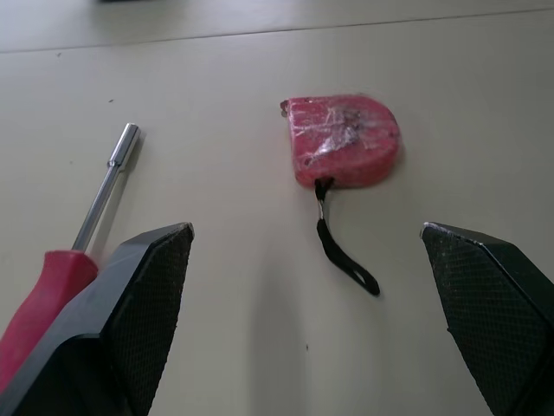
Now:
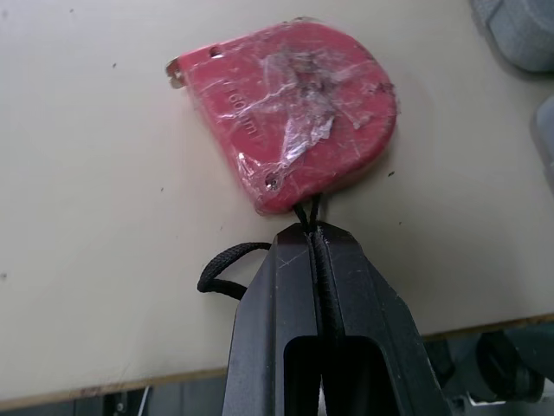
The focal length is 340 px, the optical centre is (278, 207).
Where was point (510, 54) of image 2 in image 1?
out of view
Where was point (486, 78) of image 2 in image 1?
out of view
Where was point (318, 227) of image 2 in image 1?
on the gripper
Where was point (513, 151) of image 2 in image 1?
out of view
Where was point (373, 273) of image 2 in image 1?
on the gripper
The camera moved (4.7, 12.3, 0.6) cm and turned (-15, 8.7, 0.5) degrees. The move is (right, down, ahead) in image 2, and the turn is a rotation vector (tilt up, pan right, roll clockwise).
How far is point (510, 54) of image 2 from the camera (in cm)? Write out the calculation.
In image 1: out of view, so can't triangulate
Depth by eye ≈ 12.4 cm
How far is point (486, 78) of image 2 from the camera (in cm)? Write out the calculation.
In image 1: out of view, so can't triangulate
Depth by eye ≈ 12.2 cm
